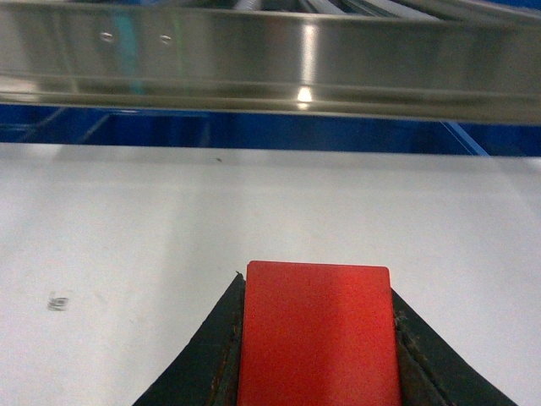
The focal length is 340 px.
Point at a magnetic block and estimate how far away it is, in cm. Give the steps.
Position in the image: (319, 344)
Edges: (243, 333), (394, 333)
Apparent size = 394 - 243 = 151 px
Physical size ≈ 3.3 cm
Distance from the camera = focal length × physical size / apparent size = 340 × 3.3 / 151 = 7.4 cm
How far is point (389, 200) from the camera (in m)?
0.428
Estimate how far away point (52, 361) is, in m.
0.271
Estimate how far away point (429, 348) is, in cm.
7.1
